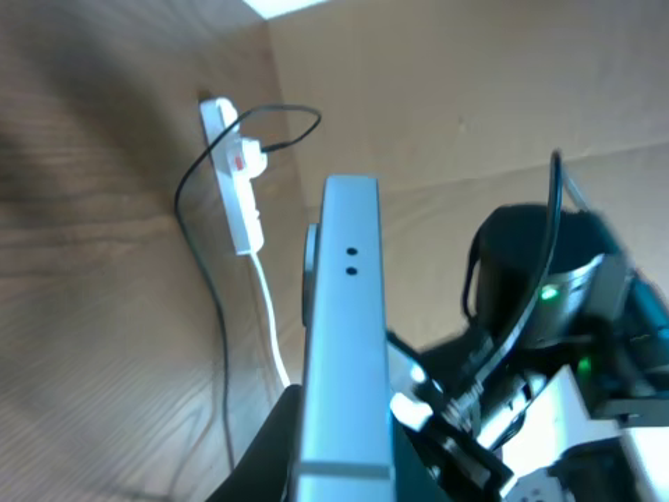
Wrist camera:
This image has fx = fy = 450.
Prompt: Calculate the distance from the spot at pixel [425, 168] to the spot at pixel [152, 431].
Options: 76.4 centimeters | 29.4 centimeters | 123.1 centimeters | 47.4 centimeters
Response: 76.4 centimeters

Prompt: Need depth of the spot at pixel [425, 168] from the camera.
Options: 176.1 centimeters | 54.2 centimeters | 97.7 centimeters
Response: 97.7 centimeters

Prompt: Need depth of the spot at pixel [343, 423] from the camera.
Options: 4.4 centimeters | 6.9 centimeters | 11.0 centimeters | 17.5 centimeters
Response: 6.9 centimeters

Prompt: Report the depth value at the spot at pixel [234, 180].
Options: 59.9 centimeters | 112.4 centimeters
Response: 59.9 centimeters

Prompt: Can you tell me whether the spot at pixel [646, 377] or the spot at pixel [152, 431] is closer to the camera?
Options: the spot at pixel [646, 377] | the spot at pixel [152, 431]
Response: the spot at pixel [646, 377]

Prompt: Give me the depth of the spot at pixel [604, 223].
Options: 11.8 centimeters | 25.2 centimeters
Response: 25.2 centimeters

